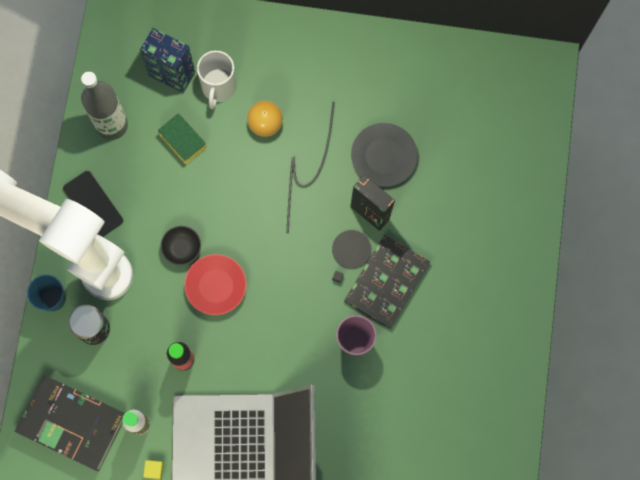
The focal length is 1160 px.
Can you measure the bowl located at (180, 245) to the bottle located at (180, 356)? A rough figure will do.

1ft

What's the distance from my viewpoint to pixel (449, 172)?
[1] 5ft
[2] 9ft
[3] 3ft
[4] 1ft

[2]

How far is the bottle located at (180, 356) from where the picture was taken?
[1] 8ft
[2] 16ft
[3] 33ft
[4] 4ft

[1]

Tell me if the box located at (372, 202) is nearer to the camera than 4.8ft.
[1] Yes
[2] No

[2]

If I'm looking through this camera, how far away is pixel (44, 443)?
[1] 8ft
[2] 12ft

[1]

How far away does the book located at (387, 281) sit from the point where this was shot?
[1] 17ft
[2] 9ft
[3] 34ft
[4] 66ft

[2]

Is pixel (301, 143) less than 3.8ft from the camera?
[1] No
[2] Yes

[1]

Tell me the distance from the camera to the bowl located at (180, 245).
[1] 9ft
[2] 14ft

[1]

